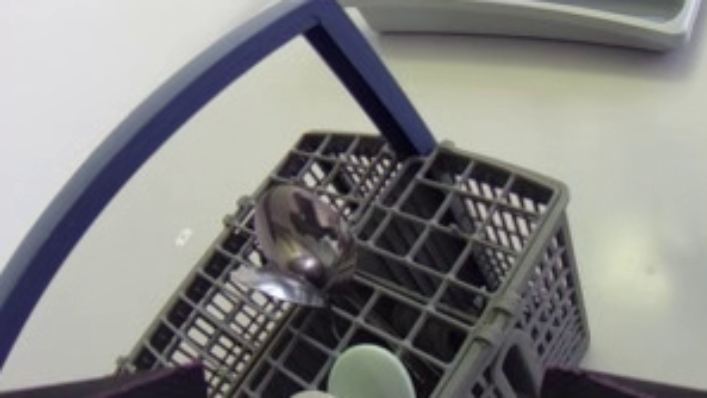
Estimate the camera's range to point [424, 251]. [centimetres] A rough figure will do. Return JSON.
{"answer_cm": 20}
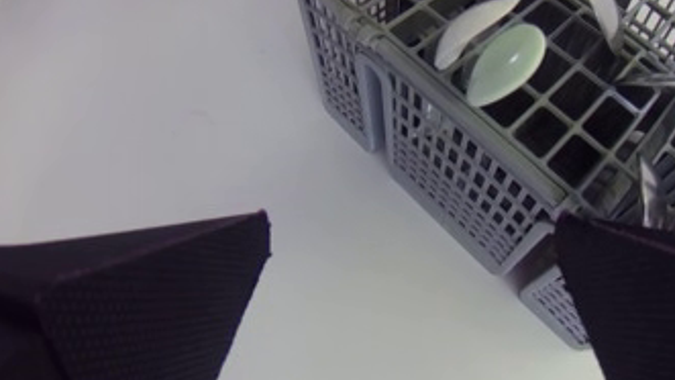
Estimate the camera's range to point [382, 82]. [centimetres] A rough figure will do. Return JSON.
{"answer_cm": 18}
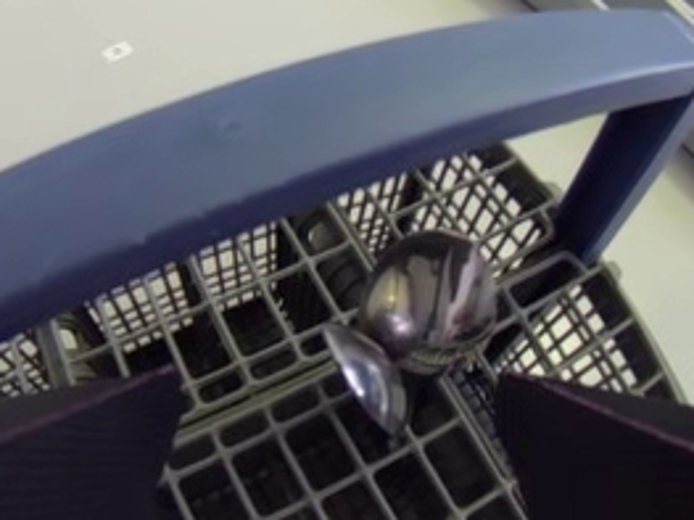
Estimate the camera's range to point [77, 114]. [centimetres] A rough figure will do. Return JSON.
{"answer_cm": 33}
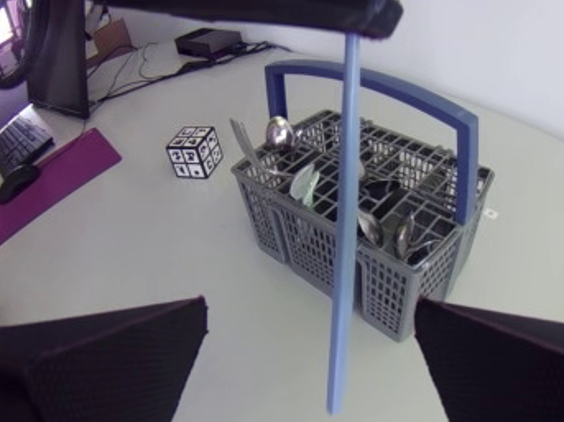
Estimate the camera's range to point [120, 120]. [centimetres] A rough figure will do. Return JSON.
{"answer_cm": 84}
